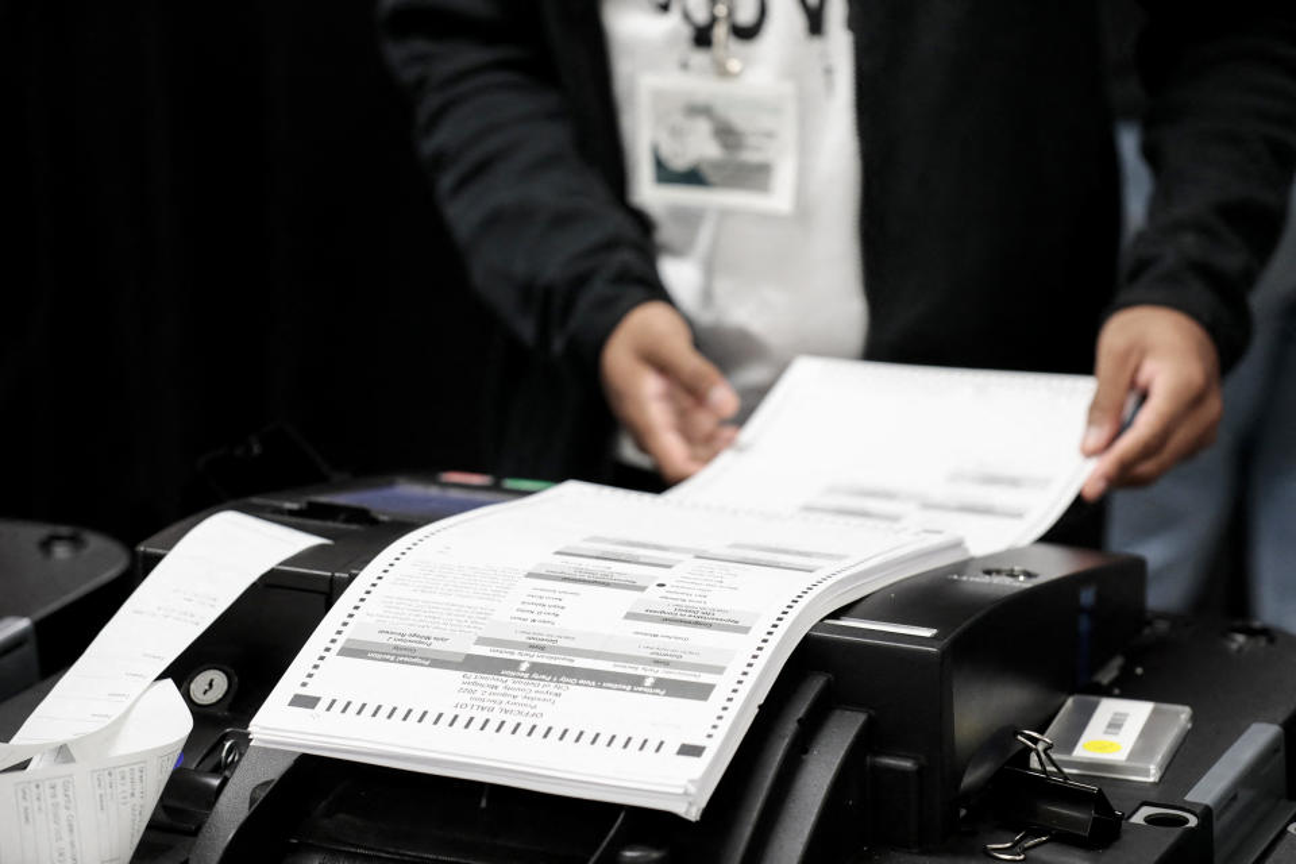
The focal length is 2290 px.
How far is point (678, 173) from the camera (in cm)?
146.6
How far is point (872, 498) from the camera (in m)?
1.241
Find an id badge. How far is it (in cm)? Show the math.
Pixel: (716, 143)
Opposite edges: (637, 131), (797, 155)
Apparent size = √((797 - 637)² + (155 - 131)²) = 162 px
Real size ≈ 10.2 cm
Depth = focal length × real size / apparent size = 2290 × 10.2 / 162 = 144.2 cm
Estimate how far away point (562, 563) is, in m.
1.023
